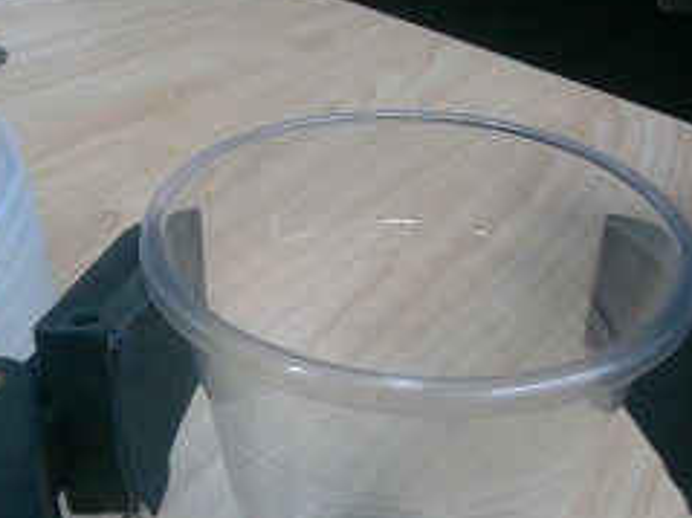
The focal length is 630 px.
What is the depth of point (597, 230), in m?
0.101
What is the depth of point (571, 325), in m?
0.116
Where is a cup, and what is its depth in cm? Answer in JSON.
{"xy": [461, 215], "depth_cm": 13.3}
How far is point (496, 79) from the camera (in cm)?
37.4
